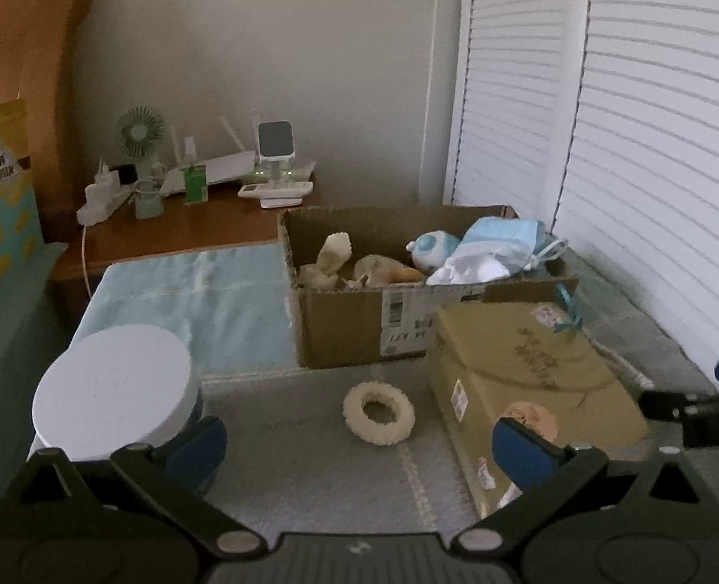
### please estimate depth for point (276, 308)
[cm] Return JSON.
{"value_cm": 34.8}

### For this image, determine the depth of point (574, 385). [cm] Return JSON.
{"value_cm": 19.5}

### Estimate, in the real 3D scene, the distance from point (114, 183) to point (649, 84). [cm] Return JSON.
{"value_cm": 86.9}

### Work out how far point (475, 423) is from the camera's viewpoint. [cm] Return JSON.
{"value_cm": 19.8}

### I need to know: is point (649, 84) nearer the camera than point (358, 122) is? Return JSON.
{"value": true}

